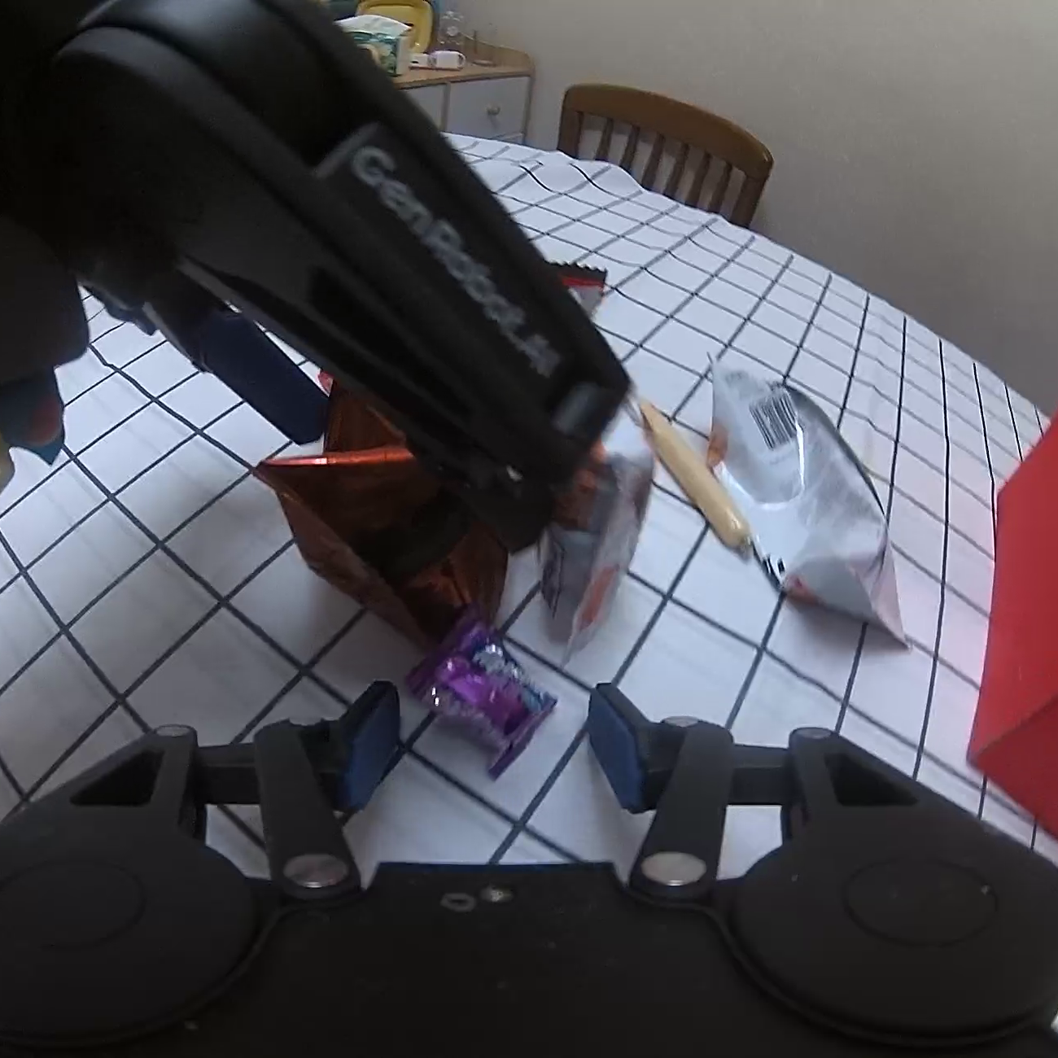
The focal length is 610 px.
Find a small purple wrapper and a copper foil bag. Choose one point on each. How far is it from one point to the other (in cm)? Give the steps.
Small purple wrapper: at (476, 688), depth ≈ 15.5 cm
Copper foil bag: at (372, 519), depth ≈ 14.8 cm
Offset across the image ≈ 5.0 cm
Depth offset = 15.5 − 14.8 = 0.7 cm
Total distance = √(offset across the image² + depth offset²) = √(5.0² + 0.7²) = 5.0 cm
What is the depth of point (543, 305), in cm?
6.9
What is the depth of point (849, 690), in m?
0.189
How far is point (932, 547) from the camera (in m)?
0.242
